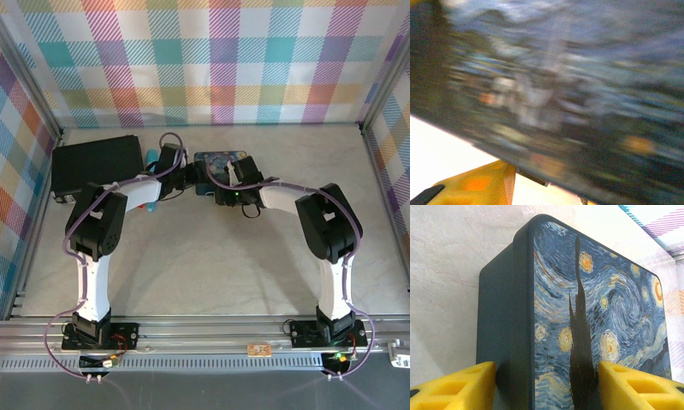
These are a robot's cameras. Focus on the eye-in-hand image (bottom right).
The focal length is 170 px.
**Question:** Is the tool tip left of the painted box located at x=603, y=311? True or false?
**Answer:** true

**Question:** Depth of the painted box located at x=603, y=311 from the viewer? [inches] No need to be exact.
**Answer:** 4 inches, roughly.

